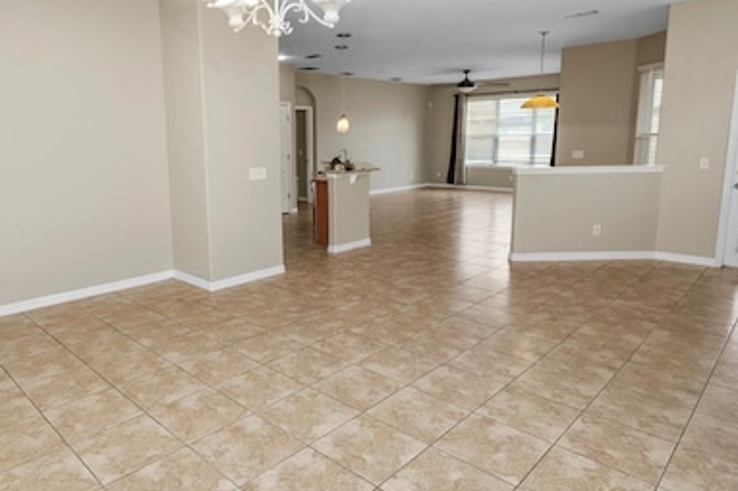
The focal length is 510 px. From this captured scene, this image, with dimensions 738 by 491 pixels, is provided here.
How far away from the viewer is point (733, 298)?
4906 millimetres

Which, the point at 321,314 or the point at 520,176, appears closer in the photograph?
the point at 321,314

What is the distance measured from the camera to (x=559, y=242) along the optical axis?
6.17m

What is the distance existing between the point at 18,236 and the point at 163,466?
9.18 ft

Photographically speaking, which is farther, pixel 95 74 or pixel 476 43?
pixel 476 43

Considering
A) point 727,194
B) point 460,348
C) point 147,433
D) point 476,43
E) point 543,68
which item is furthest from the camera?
point 543,68

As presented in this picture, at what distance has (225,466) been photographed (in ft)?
7.28

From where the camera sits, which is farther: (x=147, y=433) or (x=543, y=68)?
(x=543, y=68)

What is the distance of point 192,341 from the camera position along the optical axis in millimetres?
3516

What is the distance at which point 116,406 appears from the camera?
2625 millimetres

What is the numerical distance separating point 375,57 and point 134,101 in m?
4.95

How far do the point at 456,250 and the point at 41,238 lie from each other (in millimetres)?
4679

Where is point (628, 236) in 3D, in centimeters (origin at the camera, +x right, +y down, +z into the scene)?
(287, -12, 625)

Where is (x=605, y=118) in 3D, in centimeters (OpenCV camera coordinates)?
(336, -187, 791)

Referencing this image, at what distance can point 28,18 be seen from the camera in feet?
11.9

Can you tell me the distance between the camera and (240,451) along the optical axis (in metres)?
2.33

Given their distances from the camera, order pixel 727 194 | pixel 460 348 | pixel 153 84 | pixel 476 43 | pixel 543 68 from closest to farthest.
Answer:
1. pixel 460 348
2. pixel 153 84
3. pixel 727 194
4. pixel 476 43
5. pixel 543 68

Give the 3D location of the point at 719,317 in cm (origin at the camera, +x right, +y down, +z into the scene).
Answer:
(266, 54, 441)

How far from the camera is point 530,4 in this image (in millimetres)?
5420

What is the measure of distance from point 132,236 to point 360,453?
3334mm

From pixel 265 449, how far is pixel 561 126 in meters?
7.29

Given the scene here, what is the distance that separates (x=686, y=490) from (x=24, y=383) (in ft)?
11.1

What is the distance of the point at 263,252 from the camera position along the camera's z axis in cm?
508
